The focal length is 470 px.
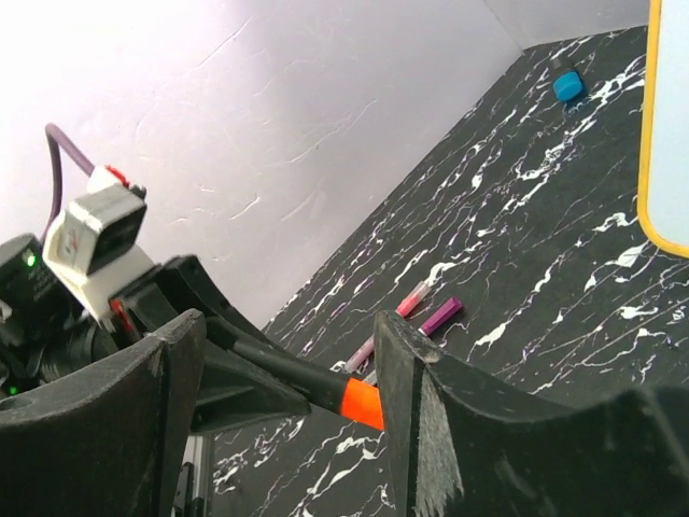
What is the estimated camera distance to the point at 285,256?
0.76 metres

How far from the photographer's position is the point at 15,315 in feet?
0.91

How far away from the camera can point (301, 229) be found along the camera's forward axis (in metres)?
0.76

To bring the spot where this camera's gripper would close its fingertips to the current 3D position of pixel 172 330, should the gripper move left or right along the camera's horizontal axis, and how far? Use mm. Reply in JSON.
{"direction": "left", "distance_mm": 26}

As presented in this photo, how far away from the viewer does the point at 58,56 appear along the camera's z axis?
1.987 feet

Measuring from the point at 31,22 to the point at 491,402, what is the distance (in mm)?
752

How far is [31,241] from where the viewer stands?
0.29 meters

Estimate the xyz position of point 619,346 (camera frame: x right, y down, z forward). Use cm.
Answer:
(16.9, 5.4, 29.7)

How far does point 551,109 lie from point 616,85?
0.07 metres

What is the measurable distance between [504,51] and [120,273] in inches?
27.25

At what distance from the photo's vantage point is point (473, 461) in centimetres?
6.2

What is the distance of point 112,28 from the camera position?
2.004 ft

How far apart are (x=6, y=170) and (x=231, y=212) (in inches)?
12.76

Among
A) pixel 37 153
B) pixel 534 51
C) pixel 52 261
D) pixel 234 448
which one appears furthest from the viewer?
pixel 534 51

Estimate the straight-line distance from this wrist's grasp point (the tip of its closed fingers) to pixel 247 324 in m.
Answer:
0.16

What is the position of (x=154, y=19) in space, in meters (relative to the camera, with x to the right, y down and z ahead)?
(-0.260, -0.326, 0.619)

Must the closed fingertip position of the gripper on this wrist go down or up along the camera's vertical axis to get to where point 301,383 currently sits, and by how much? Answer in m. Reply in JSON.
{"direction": "down", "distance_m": 0.055}

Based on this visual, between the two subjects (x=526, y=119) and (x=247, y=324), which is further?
(x=526, y=119)

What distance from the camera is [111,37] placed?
61.3 cm

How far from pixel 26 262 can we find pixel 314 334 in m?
0.38

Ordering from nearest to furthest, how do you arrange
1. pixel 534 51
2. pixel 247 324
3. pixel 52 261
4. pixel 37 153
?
pixel 52 261 → pixel 247 324 → pixel 37 153 → pixel 534 51

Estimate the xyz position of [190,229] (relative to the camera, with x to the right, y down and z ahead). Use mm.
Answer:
(-242, -45, 716)

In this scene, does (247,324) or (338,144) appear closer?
(247,324)

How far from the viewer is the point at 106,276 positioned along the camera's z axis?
26.2cm

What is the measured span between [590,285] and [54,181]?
673 millimetres

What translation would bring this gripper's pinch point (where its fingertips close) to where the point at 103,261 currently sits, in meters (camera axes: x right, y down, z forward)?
(-0.120, -0.018, 0.110)

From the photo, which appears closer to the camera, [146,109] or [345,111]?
[146,109]
